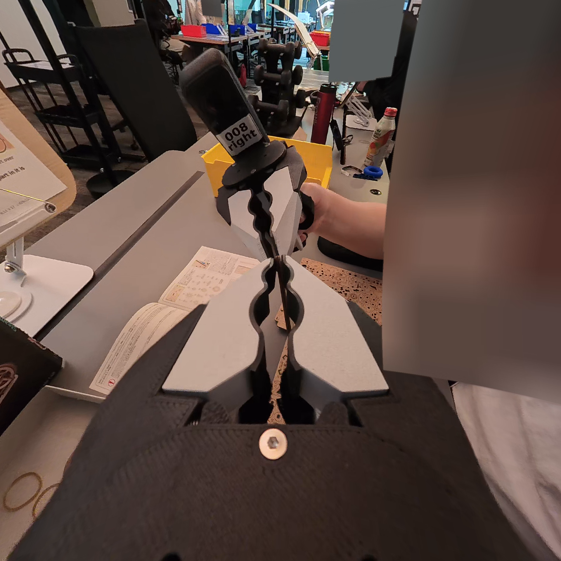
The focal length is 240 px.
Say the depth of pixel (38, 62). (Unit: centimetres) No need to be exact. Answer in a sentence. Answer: The camera is separated from pixel (38, 62) by 168 centimeters.
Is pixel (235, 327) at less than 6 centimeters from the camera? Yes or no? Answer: No.
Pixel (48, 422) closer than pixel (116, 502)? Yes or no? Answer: No.
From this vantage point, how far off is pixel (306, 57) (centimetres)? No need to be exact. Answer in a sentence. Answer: Seen from the camera, pixel (306, 57) lies at a depth of 380 centimeters.
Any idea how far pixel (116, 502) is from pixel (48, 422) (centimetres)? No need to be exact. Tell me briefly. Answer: Straight-line distance, pixel (116, 502) to pixel (48, 422): 35 centimeters.
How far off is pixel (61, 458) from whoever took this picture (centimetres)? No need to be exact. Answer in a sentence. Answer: Pixel (61, 458) is at a depth of 25 centimeters.
